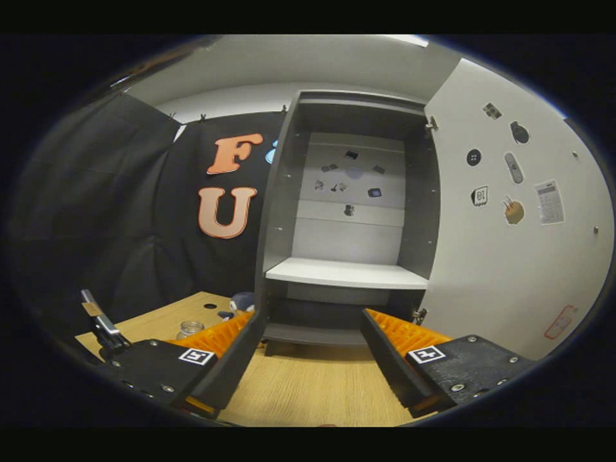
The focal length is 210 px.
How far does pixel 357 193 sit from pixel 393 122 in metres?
0.328

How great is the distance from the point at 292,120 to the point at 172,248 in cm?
105.8

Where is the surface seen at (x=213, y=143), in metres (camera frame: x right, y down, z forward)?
(-0.569, -0.605, 1.042)

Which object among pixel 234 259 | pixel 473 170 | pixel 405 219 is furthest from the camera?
pixel 234 259

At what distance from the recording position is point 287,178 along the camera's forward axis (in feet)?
1.760

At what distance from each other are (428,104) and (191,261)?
1.326 metres

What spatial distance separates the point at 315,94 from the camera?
494mm

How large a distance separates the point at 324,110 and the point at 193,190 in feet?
2.887

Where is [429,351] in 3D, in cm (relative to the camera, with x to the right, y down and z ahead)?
(5.4, 6.0, 6.4)

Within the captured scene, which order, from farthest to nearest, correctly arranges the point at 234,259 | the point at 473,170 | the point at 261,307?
the point at 234,259 > the point at 261,307 > the point at 473,170

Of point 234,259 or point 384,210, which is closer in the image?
point 384,210

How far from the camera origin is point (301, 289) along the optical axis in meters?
0.783

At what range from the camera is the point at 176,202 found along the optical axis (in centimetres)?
104.3

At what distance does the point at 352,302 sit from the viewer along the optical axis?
2.480 ft

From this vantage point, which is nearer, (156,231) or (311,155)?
(311,155)

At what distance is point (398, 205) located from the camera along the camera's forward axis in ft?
2.288

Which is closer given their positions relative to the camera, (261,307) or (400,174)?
(261,307)

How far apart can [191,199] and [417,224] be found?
1.124m

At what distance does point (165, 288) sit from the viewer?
103.8 cm

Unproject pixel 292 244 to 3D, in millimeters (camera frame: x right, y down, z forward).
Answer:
(-57, 56, 735)

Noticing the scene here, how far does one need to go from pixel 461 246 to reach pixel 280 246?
17.63 inches

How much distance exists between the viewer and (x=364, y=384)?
0.367 meters

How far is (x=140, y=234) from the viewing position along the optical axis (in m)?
0.975
